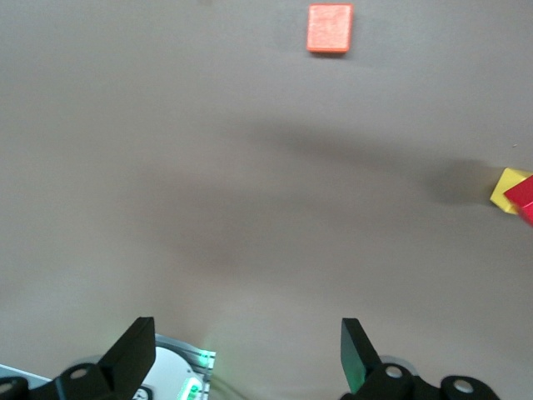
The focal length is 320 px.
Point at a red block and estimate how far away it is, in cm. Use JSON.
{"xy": [519, 195], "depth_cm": 38.9}
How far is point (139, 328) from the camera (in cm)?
13.5
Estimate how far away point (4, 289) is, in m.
0.729
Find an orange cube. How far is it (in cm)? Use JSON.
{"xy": [330, 18], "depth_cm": 37.0}
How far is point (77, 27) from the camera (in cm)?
47.3
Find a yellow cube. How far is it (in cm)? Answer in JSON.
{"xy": [511, 177], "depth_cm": 43.2}
